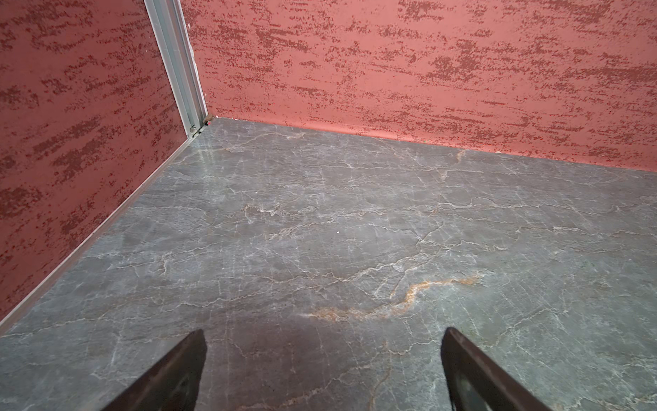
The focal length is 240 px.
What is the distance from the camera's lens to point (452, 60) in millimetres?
360

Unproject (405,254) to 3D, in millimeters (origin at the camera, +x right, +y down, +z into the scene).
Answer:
(79, 48, 248)

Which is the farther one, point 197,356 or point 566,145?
point 566,145

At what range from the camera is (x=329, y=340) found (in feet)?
0.604

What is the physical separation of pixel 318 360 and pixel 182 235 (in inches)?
6.88

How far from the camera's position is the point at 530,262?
0.255 meters

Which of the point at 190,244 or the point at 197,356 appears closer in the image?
the point at 197,356

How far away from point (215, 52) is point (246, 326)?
1.314 feet

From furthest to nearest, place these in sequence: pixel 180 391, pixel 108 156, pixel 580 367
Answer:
1. pixel 108 156
2. pixel 580 367
3. pixel 180 391

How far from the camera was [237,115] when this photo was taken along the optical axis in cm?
45.6

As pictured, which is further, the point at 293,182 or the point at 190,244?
the point at 293,182

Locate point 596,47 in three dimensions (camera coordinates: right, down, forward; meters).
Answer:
(0.366, -0.201, 0.334)

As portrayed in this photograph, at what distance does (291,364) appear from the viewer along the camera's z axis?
0.170 m

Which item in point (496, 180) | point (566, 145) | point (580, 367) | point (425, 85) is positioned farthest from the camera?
point (566, 145)

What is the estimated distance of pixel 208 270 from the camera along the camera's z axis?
8.47 inches

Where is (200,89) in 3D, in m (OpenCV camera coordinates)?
(-0.232, -0.196, 0.425)

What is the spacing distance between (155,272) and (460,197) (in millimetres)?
357

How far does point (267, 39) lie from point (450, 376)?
43.3 cm

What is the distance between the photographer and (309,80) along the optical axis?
40.0cm

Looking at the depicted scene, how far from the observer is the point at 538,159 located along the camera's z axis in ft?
1.345

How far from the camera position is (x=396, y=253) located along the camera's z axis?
0.248 meters

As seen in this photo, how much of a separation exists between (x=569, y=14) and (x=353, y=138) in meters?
0.310

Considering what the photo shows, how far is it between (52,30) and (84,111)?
2.82 inches
